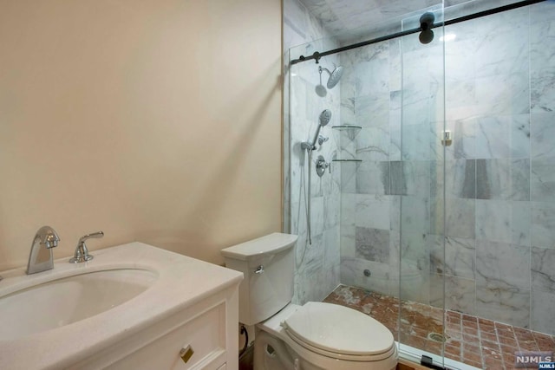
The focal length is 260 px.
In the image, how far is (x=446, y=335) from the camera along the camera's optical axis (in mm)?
1811

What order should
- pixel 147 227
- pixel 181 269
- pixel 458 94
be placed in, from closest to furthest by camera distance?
pixel 181 269, pixel 147 227, pixel 458 94

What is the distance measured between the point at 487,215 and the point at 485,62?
1172 mm

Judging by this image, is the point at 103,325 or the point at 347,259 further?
the point at 347,259

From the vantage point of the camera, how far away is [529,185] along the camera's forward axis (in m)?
1.88

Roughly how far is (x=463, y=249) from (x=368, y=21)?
2.09 metres

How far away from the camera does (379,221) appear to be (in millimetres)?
2443

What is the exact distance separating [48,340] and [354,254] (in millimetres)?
2465

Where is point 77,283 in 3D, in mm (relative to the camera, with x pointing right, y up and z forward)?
(-569, -281, 745)

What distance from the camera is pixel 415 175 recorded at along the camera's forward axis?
1712 millimetres

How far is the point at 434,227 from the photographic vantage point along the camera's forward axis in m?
1.80

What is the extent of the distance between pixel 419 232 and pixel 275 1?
1839 millimetres

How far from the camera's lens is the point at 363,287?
252 centimetres

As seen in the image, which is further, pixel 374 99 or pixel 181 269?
pixel 374 99

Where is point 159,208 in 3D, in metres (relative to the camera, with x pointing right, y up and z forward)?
(-0.51, -0.10, 1.12)

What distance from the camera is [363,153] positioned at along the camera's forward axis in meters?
2.50

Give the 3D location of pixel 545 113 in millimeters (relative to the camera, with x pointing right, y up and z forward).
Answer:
(1864, 495, 1823)

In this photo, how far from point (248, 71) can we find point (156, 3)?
584mm

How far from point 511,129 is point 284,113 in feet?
5.48

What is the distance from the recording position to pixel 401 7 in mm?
2082

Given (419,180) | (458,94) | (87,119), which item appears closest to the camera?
(87,119)

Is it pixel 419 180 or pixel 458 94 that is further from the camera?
pixel 458 94

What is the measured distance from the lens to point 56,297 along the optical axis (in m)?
0.71
